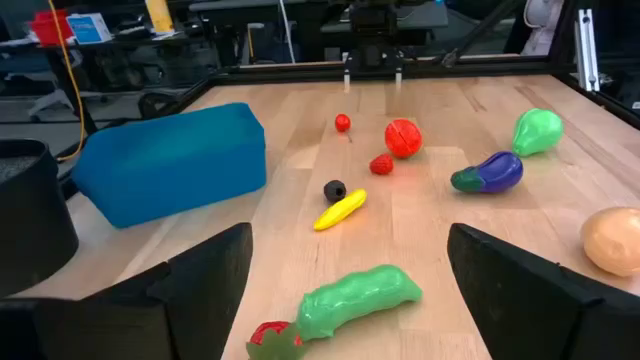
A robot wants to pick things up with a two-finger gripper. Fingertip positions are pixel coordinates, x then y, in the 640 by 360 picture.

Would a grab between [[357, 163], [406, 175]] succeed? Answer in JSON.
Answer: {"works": true}

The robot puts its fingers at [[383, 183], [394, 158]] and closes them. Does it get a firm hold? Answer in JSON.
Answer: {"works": false, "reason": "blocked"}

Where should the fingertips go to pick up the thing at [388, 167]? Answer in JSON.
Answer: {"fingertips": [[367, 160], [398, 177]]}

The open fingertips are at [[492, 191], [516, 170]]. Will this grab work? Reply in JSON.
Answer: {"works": false, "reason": "finger_hits_object"}

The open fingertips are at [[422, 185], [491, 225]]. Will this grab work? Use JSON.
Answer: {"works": false, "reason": "misses"}

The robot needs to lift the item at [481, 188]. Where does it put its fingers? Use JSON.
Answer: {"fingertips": [[457, 168], [525, 204]]}

